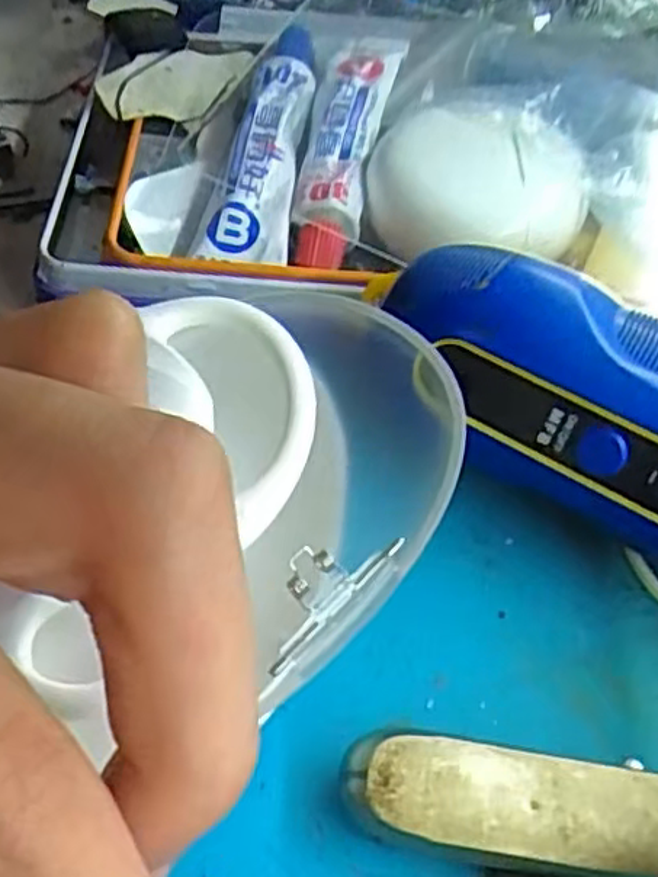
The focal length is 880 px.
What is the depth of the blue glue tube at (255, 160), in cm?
20.1
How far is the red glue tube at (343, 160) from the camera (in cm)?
20.6
